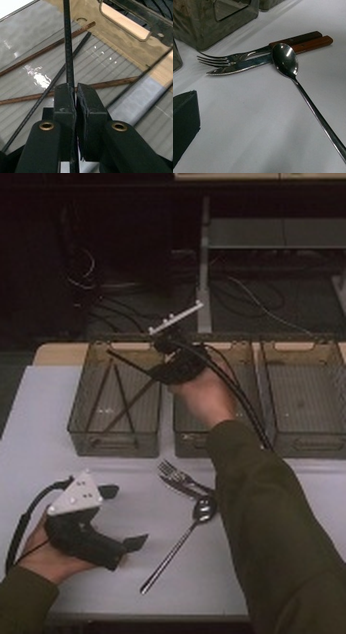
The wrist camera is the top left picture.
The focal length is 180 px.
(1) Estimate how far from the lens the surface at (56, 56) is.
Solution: 26.6 cm.
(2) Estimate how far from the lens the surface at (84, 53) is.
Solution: 27.5 cm.
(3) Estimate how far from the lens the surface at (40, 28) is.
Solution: 25.2 cm.
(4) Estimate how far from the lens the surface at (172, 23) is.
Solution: 21.5 cm.
